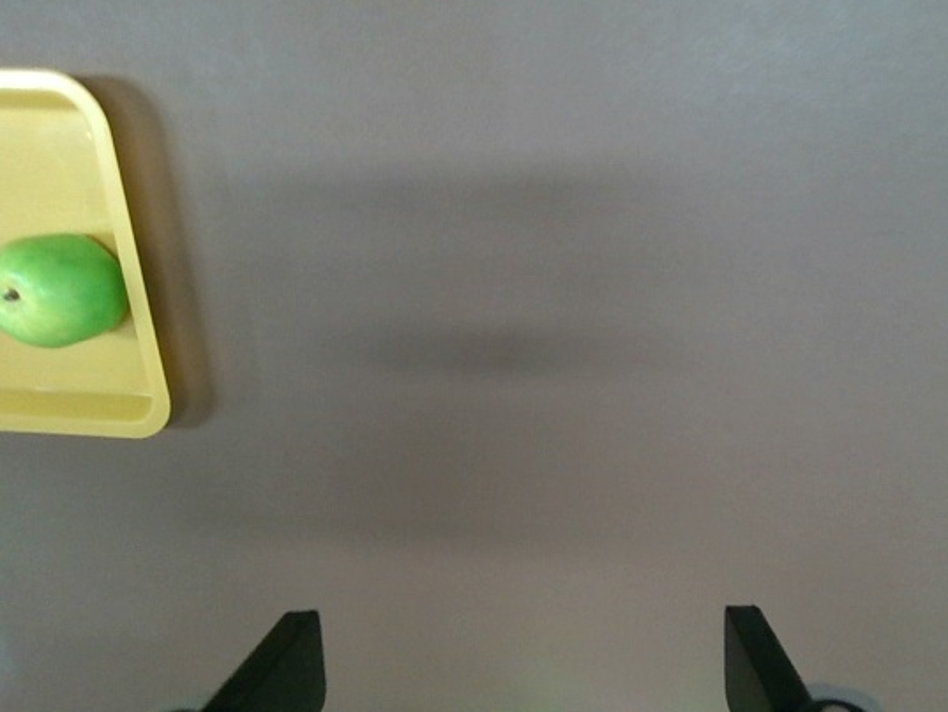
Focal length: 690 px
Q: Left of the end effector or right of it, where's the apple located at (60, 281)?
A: Relative to the gripper, the apple located at (60, 281) is on the left.
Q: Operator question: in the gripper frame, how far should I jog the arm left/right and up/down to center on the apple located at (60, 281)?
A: To center the apple located at (60, 281) on the tool axis, the gripper moves 323 mm to the left and 86 mm up.
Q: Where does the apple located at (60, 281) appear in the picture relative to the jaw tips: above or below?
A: In the picture, the apple located at (60, 281) is above the jaw tips.
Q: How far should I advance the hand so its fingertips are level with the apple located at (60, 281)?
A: In the pointing direction, the distance still to close between the jaws and the apple located at (60, 281) is 298 mm.
